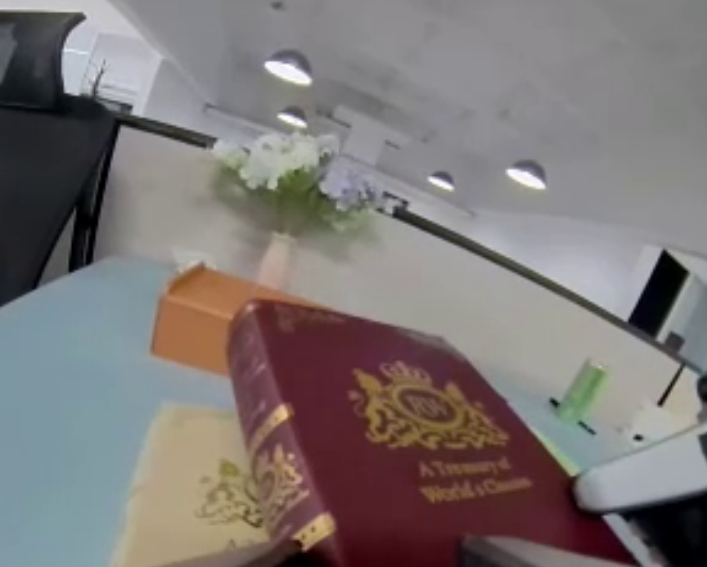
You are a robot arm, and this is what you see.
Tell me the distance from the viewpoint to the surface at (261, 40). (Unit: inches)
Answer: 188.2
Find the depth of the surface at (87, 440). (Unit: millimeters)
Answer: 217
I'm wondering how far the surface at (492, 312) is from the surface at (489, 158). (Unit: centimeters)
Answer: 616.5
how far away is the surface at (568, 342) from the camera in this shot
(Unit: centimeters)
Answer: 92.4
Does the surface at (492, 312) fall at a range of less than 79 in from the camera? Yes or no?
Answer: Yes.
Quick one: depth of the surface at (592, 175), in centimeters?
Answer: 447.6
